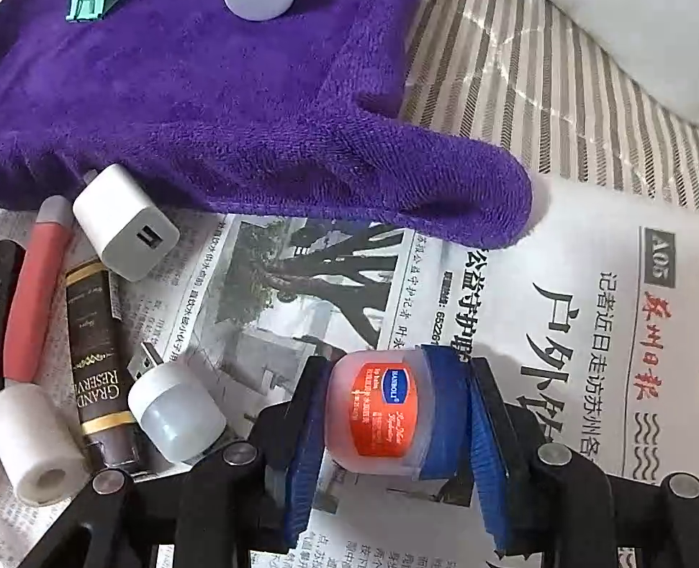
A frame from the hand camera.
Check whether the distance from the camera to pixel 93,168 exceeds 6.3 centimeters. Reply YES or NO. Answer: YES
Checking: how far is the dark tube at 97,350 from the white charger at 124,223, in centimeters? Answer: approx. 4.3 centimeters
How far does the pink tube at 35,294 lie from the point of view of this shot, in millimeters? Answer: approx. 140 millimeters
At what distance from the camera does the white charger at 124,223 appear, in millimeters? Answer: approx. 127 millimeters
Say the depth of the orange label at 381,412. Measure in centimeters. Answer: approx. 10.5 centimeters
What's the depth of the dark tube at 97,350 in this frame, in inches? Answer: approx. 5.1 inches
